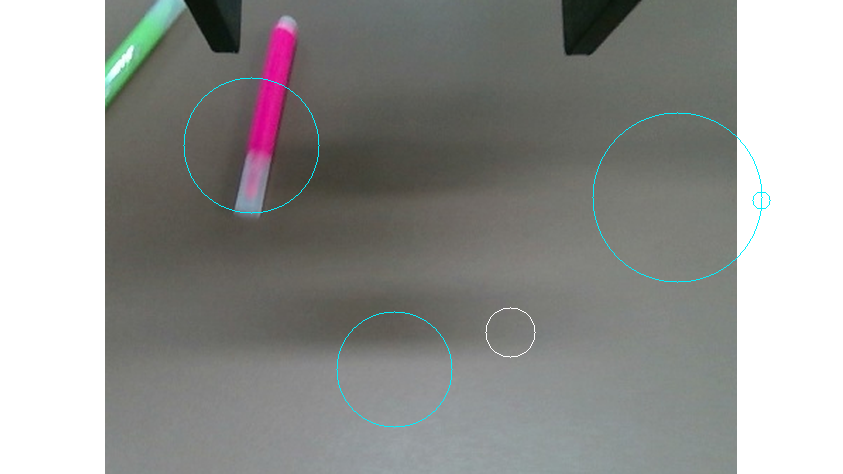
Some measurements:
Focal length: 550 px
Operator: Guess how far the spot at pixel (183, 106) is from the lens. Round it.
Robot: ~34 cm.
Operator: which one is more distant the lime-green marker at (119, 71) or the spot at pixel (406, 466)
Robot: The lime-green marker at (119, 71).
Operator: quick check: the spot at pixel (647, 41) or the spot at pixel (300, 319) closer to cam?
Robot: The spot at pixel (300, 319).
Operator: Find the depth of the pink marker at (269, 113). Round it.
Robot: ~32 cm.
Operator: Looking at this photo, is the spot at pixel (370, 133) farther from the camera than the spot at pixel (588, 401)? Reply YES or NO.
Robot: YES.
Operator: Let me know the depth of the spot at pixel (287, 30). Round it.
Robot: ~35 cm.
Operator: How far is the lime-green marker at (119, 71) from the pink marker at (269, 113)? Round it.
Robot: ~11 cm.
